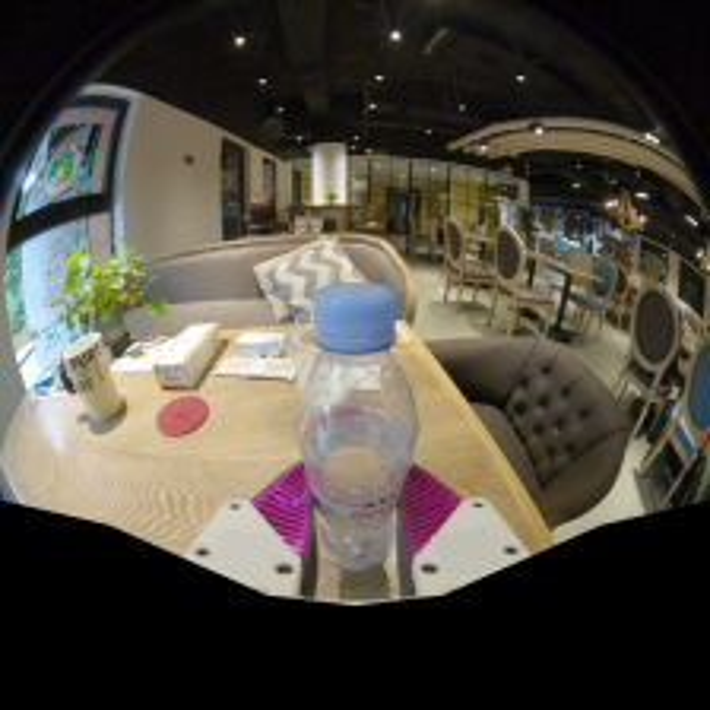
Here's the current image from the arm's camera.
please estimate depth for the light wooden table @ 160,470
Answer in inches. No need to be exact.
10in
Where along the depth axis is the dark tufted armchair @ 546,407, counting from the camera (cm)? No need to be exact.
60cm
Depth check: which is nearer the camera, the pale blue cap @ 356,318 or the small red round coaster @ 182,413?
The pale blue cap
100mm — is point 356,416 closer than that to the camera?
Yes
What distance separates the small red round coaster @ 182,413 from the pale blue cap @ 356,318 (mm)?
385mm
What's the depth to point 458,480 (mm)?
268mm
